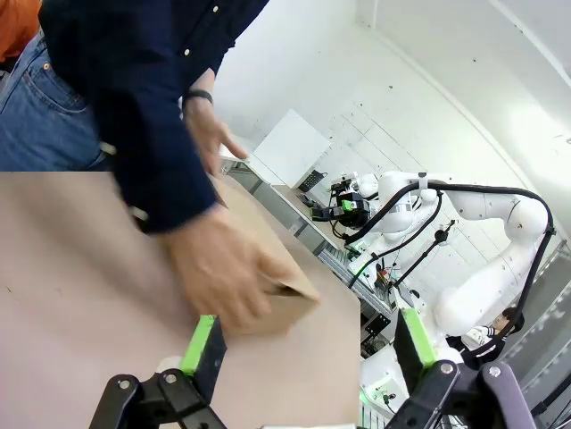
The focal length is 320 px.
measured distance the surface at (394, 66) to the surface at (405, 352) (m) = 3.54
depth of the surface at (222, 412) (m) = 0.30
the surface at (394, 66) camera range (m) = 3.04
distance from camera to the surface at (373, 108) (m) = 3.17
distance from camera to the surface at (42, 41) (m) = 0.35
